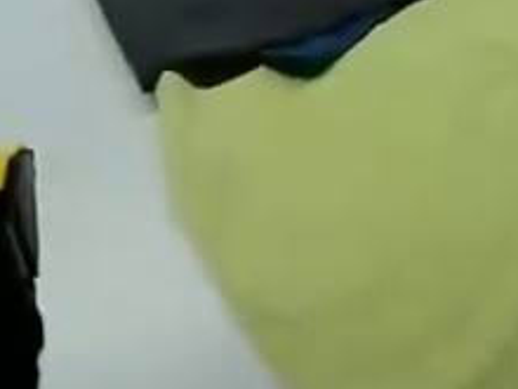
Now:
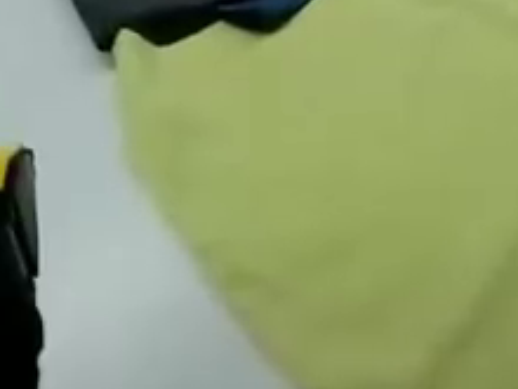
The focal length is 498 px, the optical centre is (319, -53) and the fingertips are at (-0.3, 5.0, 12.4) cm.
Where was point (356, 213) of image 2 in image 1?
[387, 259]
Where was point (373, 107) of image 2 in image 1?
[408, 155]
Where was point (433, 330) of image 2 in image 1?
[452, 370]
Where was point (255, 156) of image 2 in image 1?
[292, 202]
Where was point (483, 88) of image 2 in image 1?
[517, 137]
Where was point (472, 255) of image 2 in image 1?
[495, 297]
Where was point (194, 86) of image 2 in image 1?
[235, 131]
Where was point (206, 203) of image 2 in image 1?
[242, 248]
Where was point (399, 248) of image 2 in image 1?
[425, 292]
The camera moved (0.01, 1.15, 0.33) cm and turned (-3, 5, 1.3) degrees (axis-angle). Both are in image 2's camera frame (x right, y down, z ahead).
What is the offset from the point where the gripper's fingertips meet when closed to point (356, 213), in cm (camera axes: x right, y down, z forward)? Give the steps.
In image 1: (387, 259)
Lens distortion: too large to triangulate
Depth by eye ≈ 17.1 cm
Right of the camera ≈ 1.4 cm
Down from the camera ≈ 10.2 cm
Offset = (right, down, depth) − fingertips = (1.4, 10.2, 17.1) − (-0.3, 5.0, 12.4) = (1.7, 5.2, 4.7) cm
Between the fingers? no
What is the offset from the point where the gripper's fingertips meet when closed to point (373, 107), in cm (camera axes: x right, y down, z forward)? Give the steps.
In image 1: (408, 155)
Lens distortion: too large to triangulate
Depth by eye ≈ 21.1 cm
Right of the camera ≈ 2.4 cm
Down from the camera ≈ 7.1 cm
Offset = (right, down, depth) − fingertips = (2.4, 7.1, 21.1) − (-0.3, 5.0, 12.4) = (2.7, 2.1, 8.7) cm
Between the fingers? no
